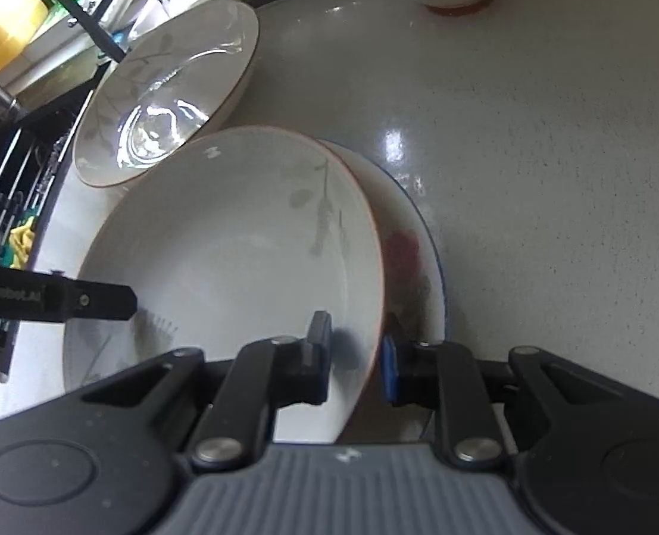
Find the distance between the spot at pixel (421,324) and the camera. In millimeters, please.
137 millimeters

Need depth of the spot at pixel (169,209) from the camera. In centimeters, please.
21.4 centimeters

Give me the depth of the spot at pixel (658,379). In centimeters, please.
13.8 centimeters

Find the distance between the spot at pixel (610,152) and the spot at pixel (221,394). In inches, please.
8.0 inches

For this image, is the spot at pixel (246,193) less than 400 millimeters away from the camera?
Yes

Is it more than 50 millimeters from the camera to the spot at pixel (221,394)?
Yes

